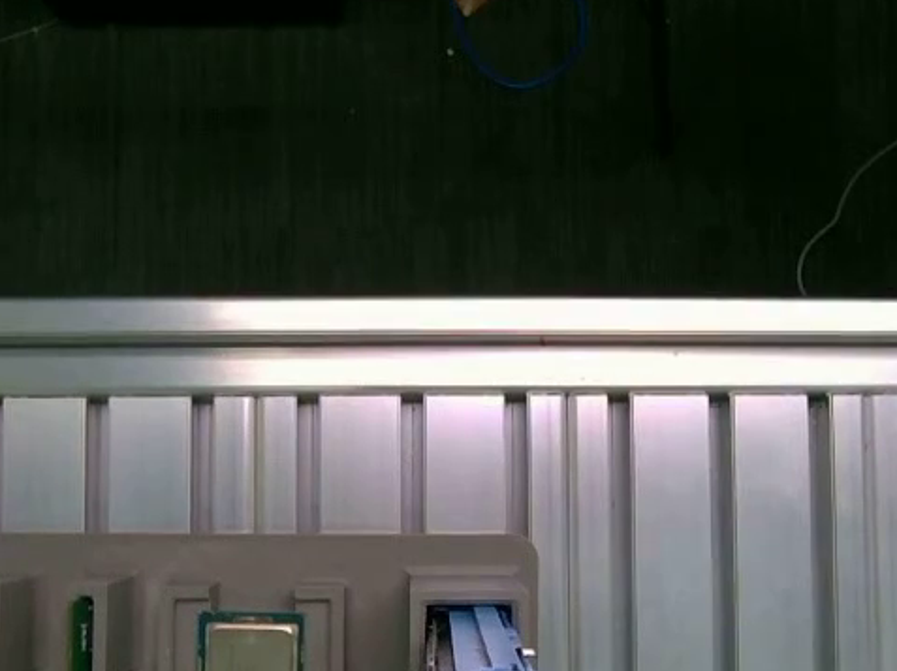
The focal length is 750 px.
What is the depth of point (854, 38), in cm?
114.7
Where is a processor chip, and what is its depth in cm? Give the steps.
Pixel: (251, 653)
Endpoints: (201, 664), (300, 667)
Span in the image = sqrt((300 - 201)^2 + (667 - 664)^2) = 99 px
True span ≈ 3.5 cm
Depth = focal length * true span / span in the image = 750 * 3.5 / 99 = 26.5 cm
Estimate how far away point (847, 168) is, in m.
1.135
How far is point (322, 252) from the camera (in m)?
1.093
